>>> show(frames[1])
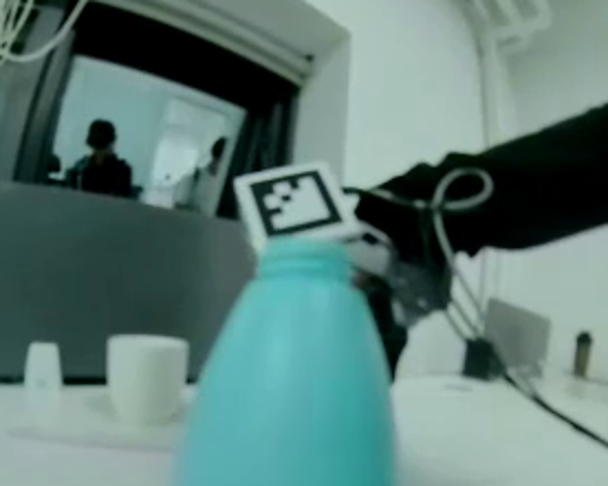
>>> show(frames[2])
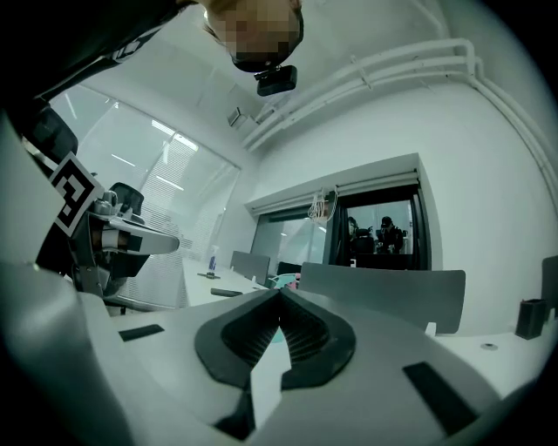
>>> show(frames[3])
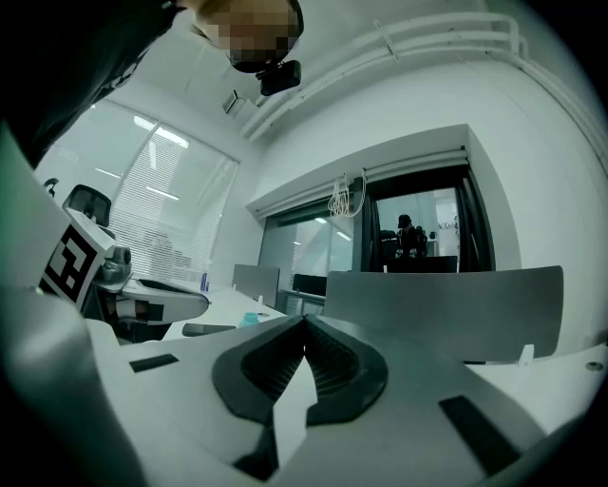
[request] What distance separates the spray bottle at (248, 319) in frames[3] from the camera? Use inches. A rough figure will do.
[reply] 8 in.
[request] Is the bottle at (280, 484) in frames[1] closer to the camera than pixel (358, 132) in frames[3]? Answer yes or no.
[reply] Yes.
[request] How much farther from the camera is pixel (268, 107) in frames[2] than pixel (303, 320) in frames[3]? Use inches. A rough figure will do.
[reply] 57 in.
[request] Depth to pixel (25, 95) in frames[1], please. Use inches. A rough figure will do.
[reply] 25 in.
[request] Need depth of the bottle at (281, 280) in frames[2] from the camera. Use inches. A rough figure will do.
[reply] 14 in.
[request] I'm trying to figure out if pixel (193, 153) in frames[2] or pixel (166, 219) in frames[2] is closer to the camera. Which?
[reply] Pixel (166, 219) in frames[2].
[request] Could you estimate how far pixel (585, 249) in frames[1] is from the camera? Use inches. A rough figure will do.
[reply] 53 in.
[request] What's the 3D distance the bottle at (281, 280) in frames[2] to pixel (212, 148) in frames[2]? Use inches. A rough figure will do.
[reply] 84 in.
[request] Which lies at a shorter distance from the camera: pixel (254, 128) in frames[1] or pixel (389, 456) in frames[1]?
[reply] Pixel (389, 456) in frames[1].
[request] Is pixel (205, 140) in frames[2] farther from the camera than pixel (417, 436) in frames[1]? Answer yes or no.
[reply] Yes.
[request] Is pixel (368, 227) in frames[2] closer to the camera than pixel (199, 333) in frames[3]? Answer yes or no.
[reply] No.
